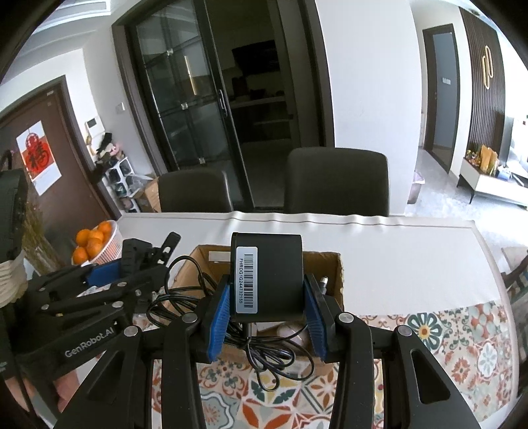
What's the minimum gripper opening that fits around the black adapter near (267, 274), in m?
About 0.041 metres.
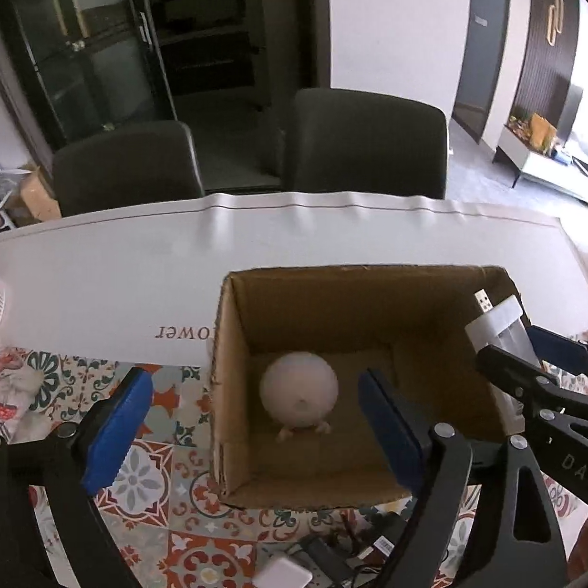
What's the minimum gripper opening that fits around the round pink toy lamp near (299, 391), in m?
About 0.074 metres.
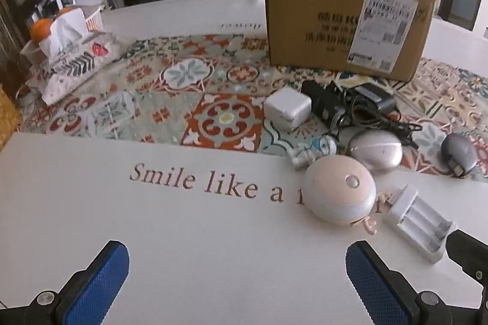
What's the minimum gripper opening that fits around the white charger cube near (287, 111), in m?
About 0.051 metres.
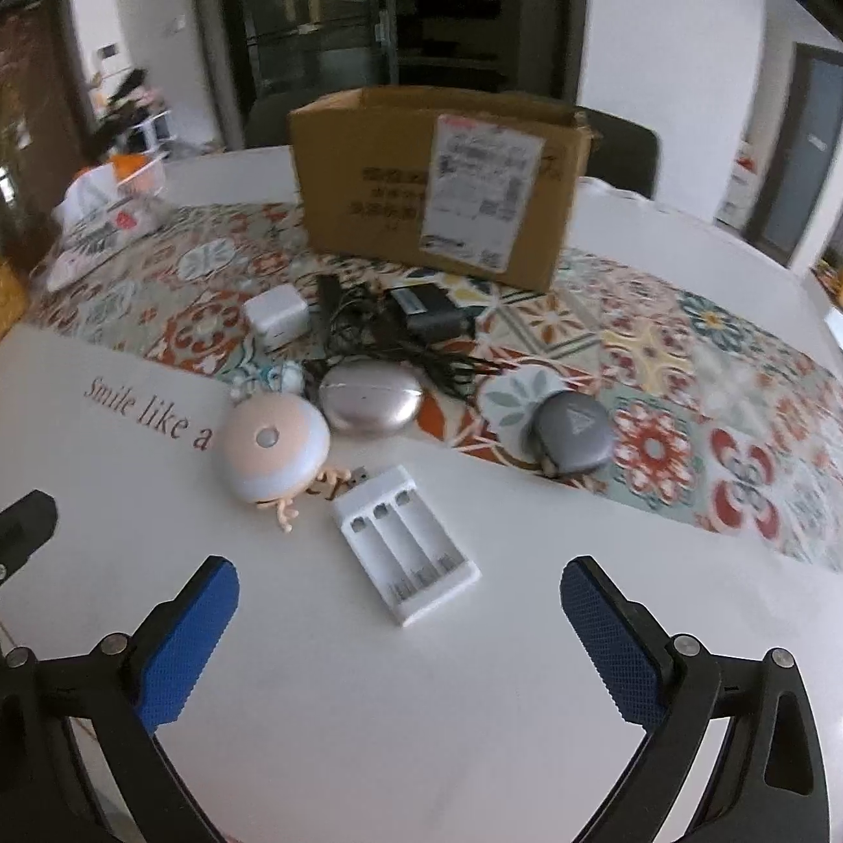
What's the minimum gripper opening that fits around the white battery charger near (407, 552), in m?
About 0.048 metres.
